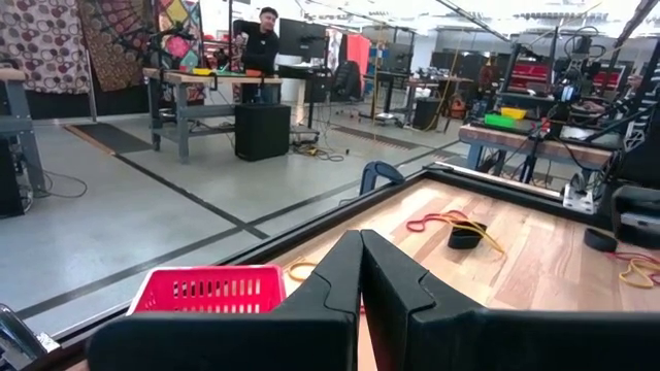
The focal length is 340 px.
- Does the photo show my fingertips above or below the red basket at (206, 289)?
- Above.
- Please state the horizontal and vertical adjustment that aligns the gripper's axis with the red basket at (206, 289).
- Left: 4.7 inches, down: 4.9 inches.
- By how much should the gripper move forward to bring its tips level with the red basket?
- 5.7 inches.
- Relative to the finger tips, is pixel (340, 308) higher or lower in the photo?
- Lower.
